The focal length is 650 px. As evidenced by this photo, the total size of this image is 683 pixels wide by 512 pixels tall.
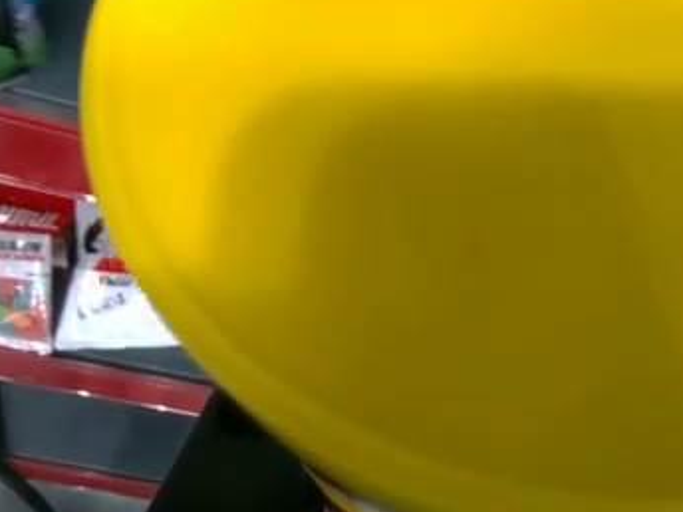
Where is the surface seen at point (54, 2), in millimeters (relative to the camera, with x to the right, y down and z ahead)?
(-149, -133, 355)

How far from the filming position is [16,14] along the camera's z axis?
29.8 centimetres

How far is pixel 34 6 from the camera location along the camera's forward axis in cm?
31.1

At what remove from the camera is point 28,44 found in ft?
1.032

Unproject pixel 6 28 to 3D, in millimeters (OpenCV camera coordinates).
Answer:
(-146, -99, 299)

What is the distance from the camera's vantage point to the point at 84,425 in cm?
104.2

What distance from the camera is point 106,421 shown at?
1049mm

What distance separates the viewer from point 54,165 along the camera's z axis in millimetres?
337

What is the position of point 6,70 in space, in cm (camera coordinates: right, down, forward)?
(-15.4, -8.6, 31.5)

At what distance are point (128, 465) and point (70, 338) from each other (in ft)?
1.365

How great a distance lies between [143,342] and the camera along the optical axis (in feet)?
2.286

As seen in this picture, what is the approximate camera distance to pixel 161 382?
0.702 metres

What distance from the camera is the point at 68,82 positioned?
33.3 cm
